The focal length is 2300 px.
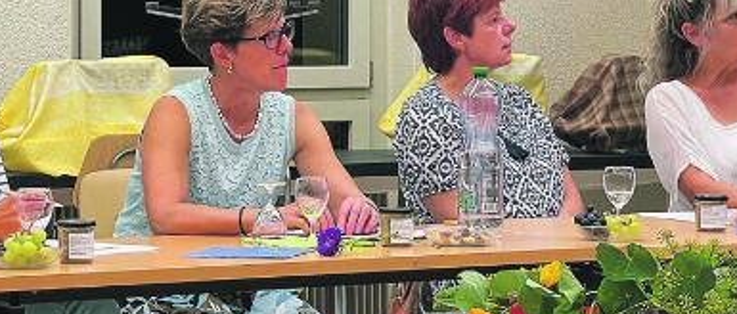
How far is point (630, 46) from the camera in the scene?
8053 mm

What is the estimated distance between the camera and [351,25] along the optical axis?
773 cm

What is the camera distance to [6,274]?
416 cm

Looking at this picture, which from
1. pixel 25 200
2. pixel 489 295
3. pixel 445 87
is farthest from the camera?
pixel 445 87

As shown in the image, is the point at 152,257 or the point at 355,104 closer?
the point at 152,257

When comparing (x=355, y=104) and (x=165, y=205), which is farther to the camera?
(x=355, y=104)

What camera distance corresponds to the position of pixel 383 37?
7778 millimetres

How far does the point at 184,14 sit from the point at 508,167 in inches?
36.0

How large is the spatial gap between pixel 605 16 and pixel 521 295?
540cm

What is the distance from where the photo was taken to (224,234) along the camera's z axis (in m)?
4.97

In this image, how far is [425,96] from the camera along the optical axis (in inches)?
220

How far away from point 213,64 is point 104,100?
1.63 meters

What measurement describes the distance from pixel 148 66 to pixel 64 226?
2.57 m

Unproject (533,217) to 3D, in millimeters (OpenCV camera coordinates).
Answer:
(406, 149, 5685)

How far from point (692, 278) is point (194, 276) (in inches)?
77.5

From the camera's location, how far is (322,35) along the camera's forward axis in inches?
305

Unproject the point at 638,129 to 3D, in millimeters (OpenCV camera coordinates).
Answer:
(882, -91, 7546)

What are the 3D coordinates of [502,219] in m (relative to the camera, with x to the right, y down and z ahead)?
(0.31, 0.14, 5.28)

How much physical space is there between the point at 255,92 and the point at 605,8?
3.02m

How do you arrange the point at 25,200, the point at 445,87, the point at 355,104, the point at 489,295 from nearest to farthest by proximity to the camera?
1. the point at 489,295
2. the point at 25,200
3. the point at 445,87
4. the point at 355,104

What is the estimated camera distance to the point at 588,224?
5.11 m

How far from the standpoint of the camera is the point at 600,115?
7537mm

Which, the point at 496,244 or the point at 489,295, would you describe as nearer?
the point at 489,295
